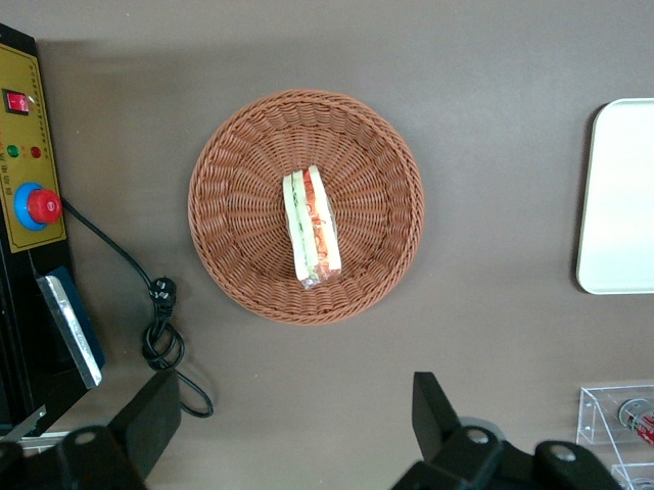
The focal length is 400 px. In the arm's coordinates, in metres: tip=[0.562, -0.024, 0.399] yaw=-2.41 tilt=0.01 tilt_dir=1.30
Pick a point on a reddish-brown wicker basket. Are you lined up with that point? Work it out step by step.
Reddish-brown wicker basket: at (230, 235)
Spot straight below the gripper: (320, 254)
Gap right in the picture ≈ -0.124 m
Gap up in the picture ≈ 0.008 m
Picture right, in the arm's axes = (cos(yaw), sin(yaw)) = (cos(-2.41), sin(-2.41)) = (-0.744, -0.668)
Picture up, in the arm's axes = (-sin(yaw), cos(yaw)) = (0.668, -0.744)
Move = gap right × picture right + gap up × picture up = -0.124 × (-0.744, -0.668) + 0.008 × (0.668, -0.744) = (0.098, 0.077) m
Target = tip + move = (0.562, -0.024) + (0.098, 0.077) = (0.660, 0.053) m
Distance to move = √(0.098² + 0.077²) = 0.125 m
Lined up (within 0.02 m)? 0.125 ≥ 0.02, so no
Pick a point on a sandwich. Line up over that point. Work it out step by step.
Sandwich: at (312, 228)
Spot straight below the gripper: (320, 254)
Gap right in the picture ≈ -0.009 m
Gap up in the picture ≈ 0.026 m
Picture right, in the arm's axes = (cos(yaw), sin(yaw)) = (cos(-2.41), sin(-2.41)) = (-0.744, -0.668)
Picture up, in the arm's axes = (-sin(yaw), cos(yaw)) = (0.668, -0.744)
Move = gap right × picture right + gap up × picture up = -0.009 × (-0.744, -0.668) + 0.026 × (0.668, -0.744) = (0.024, -0.013) m
Target = tip + move = (0.562, -0.024) + (0.024, -0.013) = (0.586, -0.037) m
Distance to move = √(0.024² + (-0.013)²) = 0.027 m
Lined up before moving (within 0.02 m)? 0.027 ≥ 0.02, so no
